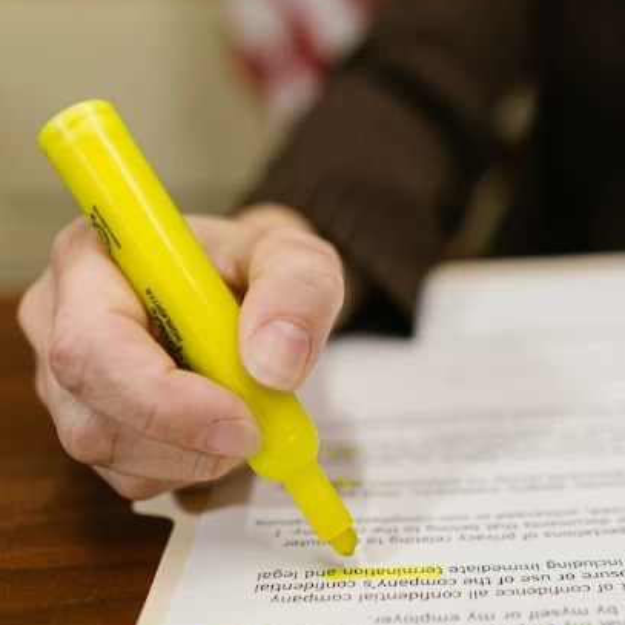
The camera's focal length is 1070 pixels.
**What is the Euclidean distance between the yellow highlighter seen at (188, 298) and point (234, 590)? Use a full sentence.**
As the crow flies, the yellow highlighter seen at (188, 298) to point (234, 590) is 6.4 cm.

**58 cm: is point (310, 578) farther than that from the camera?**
No

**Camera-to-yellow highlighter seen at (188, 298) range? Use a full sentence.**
From the viewpoint of this photo, the yellow highlighter seen at (188, 298) is 23.0 cm away.

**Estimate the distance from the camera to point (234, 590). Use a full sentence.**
The range from the camera to point (234, 590) is 23.3 cm.

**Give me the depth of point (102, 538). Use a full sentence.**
Point (102, 538) sits 25.5 cm from the camera.

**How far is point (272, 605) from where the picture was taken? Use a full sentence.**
Judging by eye, point (272, 605) is 22.7 cm from the camera.

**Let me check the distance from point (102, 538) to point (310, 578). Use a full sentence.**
The real-world distance between point (102, 538) and point (310, 578) is approximately 5.6 cm.

